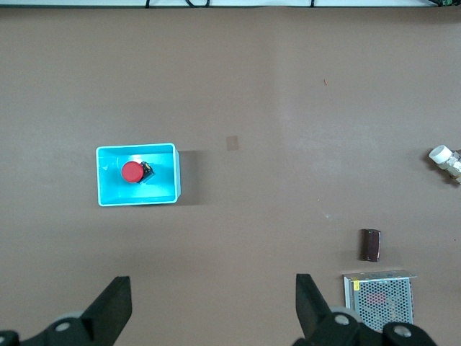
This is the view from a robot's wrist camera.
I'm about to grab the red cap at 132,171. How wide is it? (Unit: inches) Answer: approx. 1.5 inches
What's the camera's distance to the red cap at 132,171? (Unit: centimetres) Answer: approx. 49.5 centimetres
